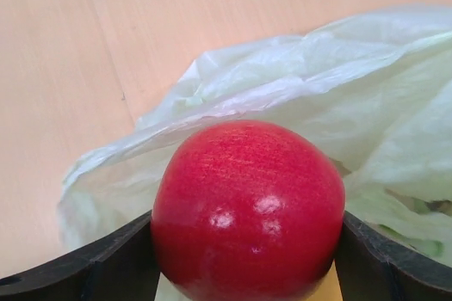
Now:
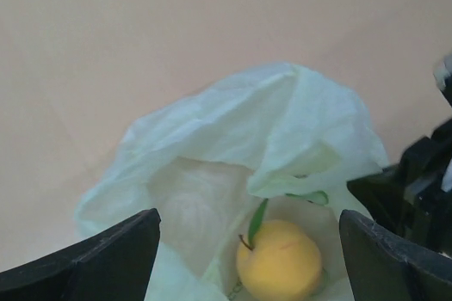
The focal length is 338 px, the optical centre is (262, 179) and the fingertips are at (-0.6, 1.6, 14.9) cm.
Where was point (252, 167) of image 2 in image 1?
[350, 166]
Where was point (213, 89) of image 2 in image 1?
[328, 33]
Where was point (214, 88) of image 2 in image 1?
[330, 30]
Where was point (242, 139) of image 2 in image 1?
[348, 124]
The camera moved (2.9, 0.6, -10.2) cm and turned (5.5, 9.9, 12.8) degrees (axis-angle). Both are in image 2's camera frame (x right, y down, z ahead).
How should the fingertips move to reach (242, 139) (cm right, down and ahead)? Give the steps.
Same point in image 1: (348, 124)
Lens distortion: small
Without the rotation = (348, 124) rotated by (-5.5, -9.9, -12.8) degrees = (277, 147)
Shift in x = 277 - 242 = 35 px
Pixels from centre = 277 - 262 = 15 px
Depth = (focal length * move right - pixels from centre * move ahead) / shift = (338 * 2.9 - 15 * (-10.2)) / 35 = (980.2 - (-153)) / 35 = 1133.2 / 35 = 32.4 cm
Right of the camera = (x - centre x) * depth / focal length = (242 - 262) * 32.4 / 338 = -1.9 cm
Down from the camera = (y - centre y) * depth / focal length = (139 - 179) * 32.4 / 338 = -3.8 cm
From the fingertips = (right, down, depth) - fingertips = (-1.9, -3.8, 32.4) - (-0.6, 1.6, 14.9) = (-1.3, -5.4, 17.5) cm
Would the fingertips close on that exact spot? no
